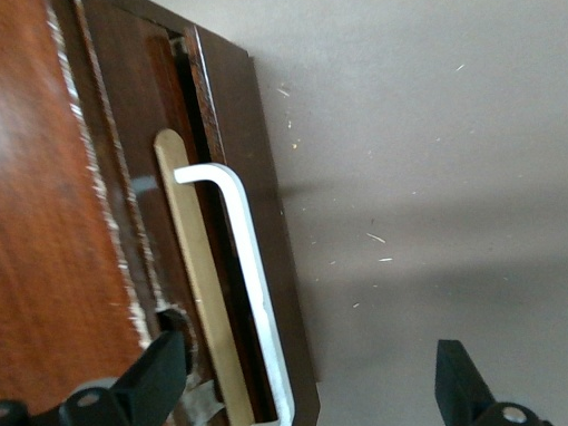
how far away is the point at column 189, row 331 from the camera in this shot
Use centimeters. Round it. It's about 21 centimeters away.
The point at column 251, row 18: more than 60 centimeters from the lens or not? No
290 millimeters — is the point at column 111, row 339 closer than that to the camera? Yes
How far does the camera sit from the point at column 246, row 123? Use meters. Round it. 0.31 meters.
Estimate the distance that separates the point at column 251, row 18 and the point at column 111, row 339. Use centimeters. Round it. Roughly 27 centimeters.
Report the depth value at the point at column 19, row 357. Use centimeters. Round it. About 20 centimeters from the camera.
